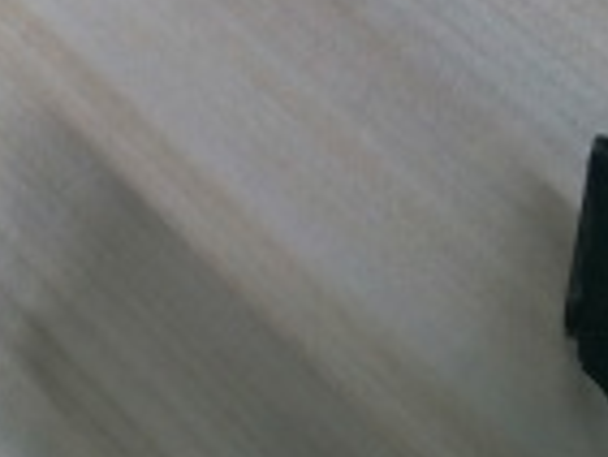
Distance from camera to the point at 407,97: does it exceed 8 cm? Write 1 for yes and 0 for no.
1
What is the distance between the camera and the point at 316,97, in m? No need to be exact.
0.12 m.
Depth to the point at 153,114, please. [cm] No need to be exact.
12 cm.
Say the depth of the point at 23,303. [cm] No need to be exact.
11 cm.
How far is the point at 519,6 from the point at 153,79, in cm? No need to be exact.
5 cm.
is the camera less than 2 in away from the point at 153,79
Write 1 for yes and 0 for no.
0
